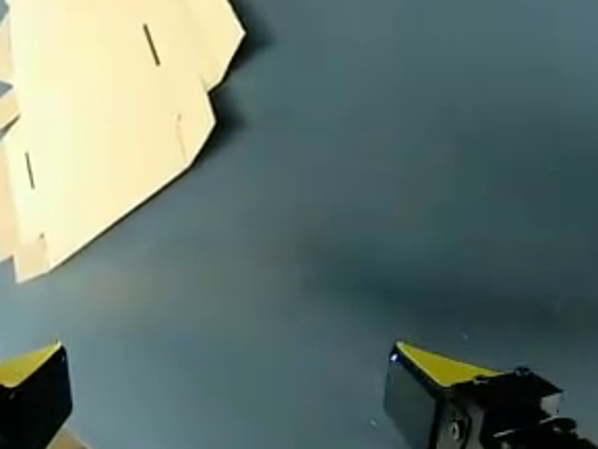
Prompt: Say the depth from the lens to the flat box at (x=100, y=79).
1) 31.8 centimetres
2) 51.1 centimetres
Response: 1

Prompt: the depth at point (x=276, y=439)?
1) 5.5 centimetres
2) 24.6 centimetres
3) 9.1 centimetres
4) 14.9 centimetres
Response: 2

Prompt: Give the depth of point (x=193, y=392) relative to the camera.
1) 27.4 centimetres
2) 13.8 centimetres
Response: 1

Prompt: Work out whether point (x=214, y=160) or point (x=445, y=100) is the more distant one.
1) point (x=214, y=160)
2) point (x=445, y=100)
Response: 1

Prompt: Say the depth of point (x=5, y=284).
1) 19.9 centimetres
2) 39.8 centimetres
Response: 2

